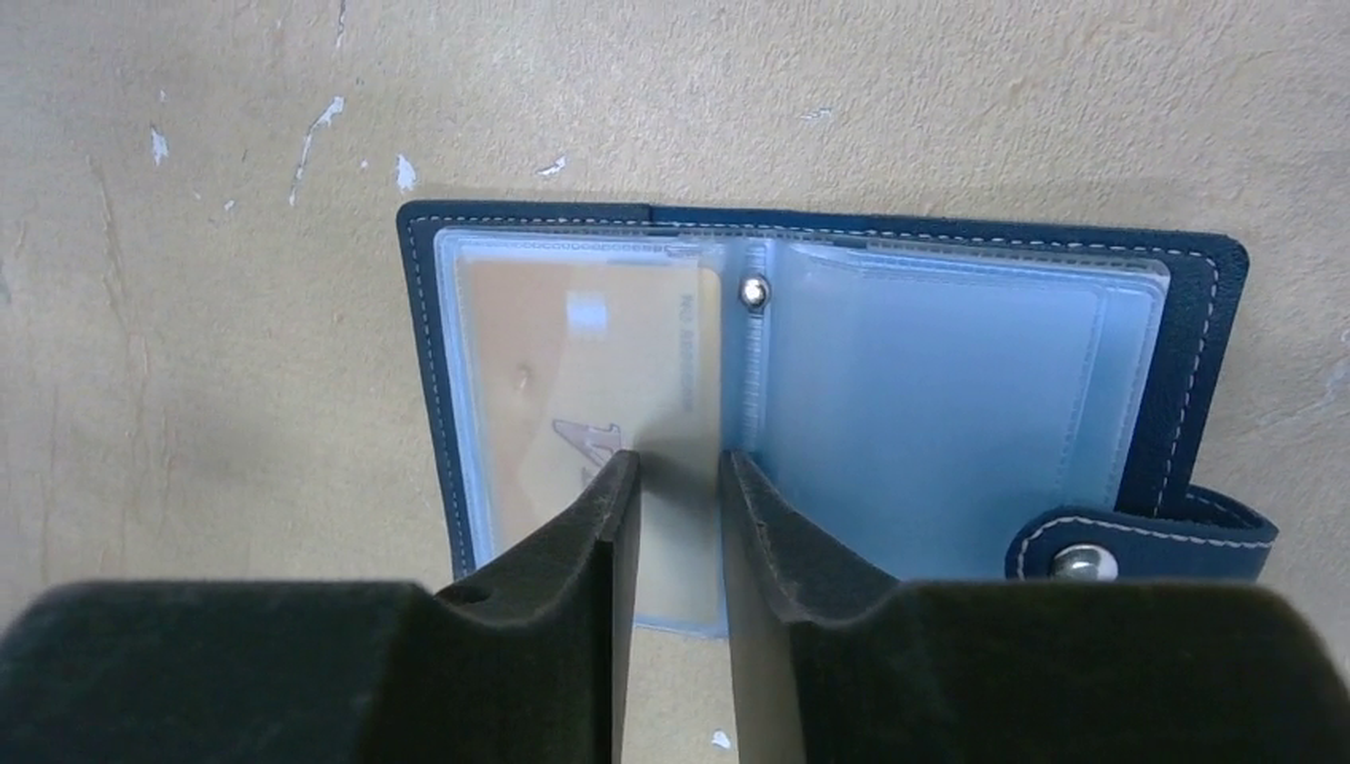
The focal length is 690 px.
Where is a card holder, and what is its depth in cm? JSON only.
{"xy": [954, 370], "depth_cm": 12.9}
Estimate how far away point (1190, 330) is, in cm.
11.7
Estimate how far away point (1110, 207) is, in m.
0.120
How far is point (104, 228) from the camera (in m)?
0.185
